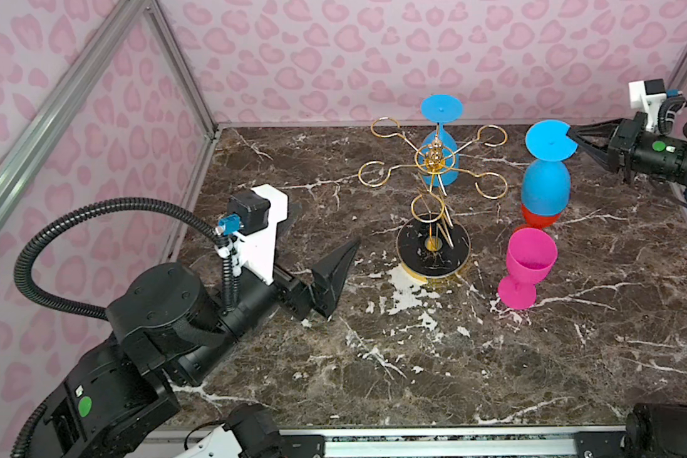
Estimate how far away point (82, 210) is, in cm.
33.6
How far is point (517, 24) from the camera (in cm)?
105.0
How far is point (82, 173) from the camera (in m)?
0.815
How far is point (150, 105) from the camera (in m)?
1.020
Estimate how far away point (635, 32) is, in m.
1.068
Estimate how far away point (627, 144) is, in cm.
60.4
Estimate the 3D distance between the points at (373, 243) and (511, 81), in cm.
53.1
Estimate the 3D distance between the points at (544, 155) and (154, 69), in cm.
85.1
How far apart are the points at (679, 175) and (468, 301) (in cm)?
46.9
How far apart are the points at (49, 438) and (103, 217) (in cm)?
20.8
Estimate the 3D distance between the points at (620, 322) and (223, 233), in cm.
78.3
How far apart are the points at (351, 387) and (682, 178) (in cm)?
62.7
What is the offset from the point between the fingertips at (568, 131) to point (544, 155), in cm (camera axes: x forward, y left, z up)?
-0.9, 3.9, -3.5
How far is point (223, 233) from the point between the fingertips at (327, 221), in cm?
15.4
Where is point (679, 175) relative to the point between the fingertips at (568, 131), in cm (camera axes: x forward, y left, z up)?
-10.3, -10.6, -6.3
